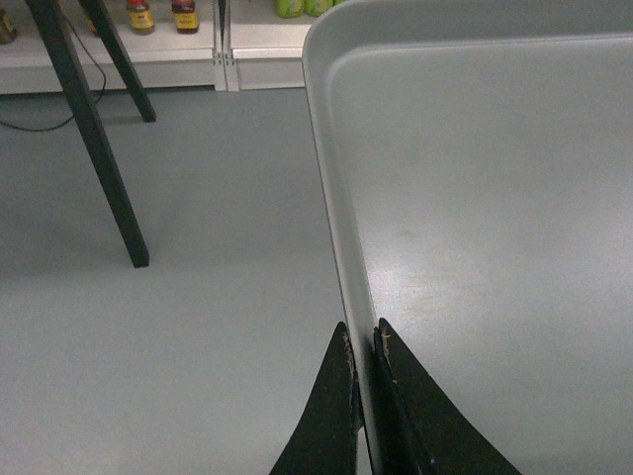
Q1. What's the z-distance of the tray near (495, 198) from the camera? Roughly is fine.
A1. 124 millimetres

Q2. Quick one: the spot at pixel (372, 309) nearer the lens than the spot at pixel (391, 140)? (yes/no)
A2. yes

Q3. The spot at pixel (378, 189) is how far from the camera? Roughly is fine.
A3. 124 millimetres

Q4. The spot at pixel (527, 246) is it farther from camera than the spot at pixel (132, 253)? (yes/no)
A4. no

Q5. What distance is the spot at pixel (514, 206) from the camera at? Roughly is fine.
A5. 122 millimetres

Q6. Judging from the image, how far is the spot at pixel (378, 189) from the spot at pixel (540, 396)? Roughly is fine.
A6. 71 millimetres

Q7. What's the z-distance of the spot at pixel (540, 396) from the camera? Roughly is fine.
A7. 97 millimetres

